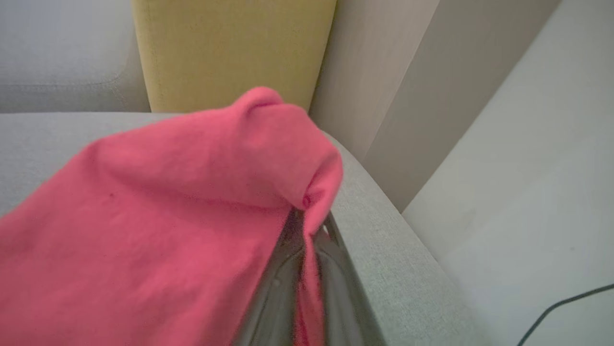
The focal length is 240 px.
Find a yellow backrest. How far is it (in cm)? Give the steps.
Position in the image: (230, 48)
Edge pixels: (140, 56), (324, 56)
Size in the image = 324 - 140 = 184 px
Real size: about 30.5 cm
Distance = focal length * real size / size in the image = 240 * 30.5 / 184 = 39.8 cm
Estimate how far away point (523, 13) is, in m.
0.315
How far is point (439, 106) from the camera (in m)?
0.387
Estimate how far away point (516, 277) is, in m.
0.423
